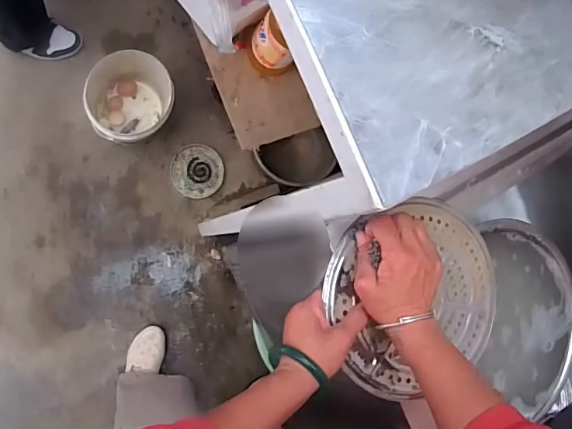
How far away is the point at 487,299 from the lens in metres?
0.563

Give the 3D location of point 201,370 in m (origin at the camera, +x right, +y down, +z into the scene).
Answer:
(-0.232, 0.426, 1.239)

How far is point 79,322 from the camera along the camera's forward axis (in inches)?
44.62

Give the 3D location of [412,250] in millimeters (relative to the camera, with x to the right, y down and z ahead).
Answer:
(125, 37, 462)

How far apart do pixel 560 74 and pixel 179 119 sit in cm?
100.7

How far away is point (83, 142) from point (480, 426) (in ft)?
3.802

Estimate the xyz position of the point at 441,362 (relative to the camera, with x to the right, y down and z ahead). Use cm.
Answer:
(14.7, 14.5, 42.7)

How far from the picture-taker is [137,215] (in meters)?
1.207

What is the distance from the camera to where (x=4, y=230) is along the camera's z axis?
42.31 inches

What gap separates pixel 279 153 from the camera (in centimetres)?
118.8

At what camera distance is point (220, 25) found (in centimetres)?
71.0

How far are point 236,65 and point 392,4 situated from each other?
0.539 meters

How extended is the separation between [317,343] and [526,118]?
12.18 inches

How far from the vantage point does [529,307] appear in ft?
2.373

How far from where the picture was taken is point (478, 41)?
42.2cm

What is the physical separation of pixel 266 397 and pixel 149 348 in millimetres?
829

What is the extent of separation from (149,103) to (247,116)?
0.465 metres

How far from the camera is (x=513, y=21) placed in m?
0.445
